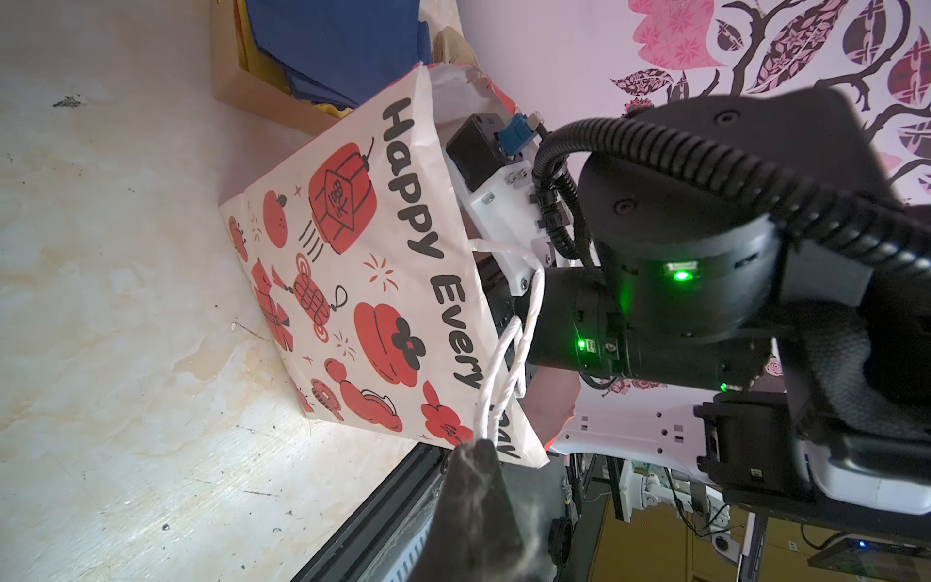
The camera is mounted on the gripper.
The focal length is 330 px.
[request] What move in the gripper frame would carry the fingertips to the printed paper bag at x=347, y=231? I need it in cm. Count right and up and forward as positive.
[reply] [-6.4, 3.0, 10.7]
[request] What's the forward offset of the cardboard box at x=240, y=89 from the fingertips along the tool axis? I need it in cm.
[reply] 26.5
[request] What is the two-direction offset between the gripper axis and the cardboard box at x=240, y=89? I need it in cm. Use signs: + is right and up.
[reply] [-19.8, 9.7]
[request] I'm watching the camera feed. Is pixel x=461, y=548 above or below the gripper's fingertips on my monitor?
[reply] below
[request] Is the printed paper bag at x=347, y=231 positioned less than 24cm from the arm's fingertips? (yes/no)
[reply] yes
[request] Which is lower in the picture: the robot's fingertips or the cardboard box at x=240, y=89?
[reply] the robot's fingertips
